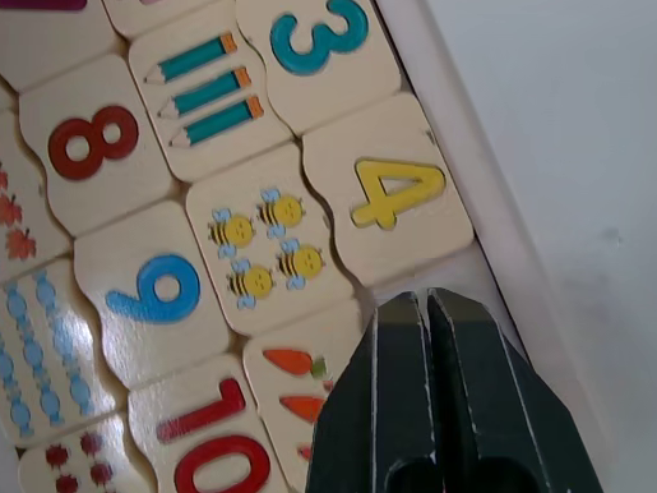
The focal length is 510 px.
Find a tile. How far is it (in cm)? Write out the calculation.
Pixel: (375, 164)
Edge pixels: (352, 115), (417, 267)
Span in pixels = sqrt((417 - 352)^2 + (267 - 115)^2) = 165 px
Real span: about 3.6 cm
Depth = focal length * real span / span in pixels = 510 * 3.6 / 165 = 11.1 cm
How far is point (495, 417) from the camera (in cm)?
6.3
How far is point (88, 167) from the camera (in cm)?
11.3
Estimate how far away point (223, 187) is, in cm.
11.1
